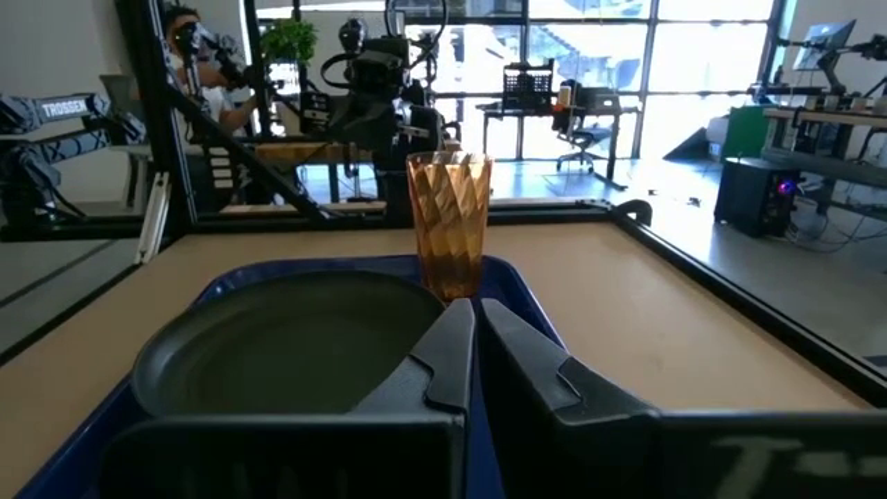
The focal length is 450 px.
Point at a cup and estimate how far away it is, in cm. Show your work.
Pixel: (448, 173)
Edge pixels: (415, 226), (485, 226)
Span in the image = 485 - 415 = 70 px
True span ~ 8.0 cm
Distance from the camera = focal length * true span / span in the image = 450 * 8.0 / 70 = 51.4 cm
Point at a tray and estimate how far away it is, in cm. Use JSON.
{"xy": [65, 477], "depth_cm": 27.3}
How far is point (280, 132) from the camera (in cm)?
213.1
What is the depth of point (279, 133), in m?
2.129
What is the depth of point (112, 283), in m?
0.599
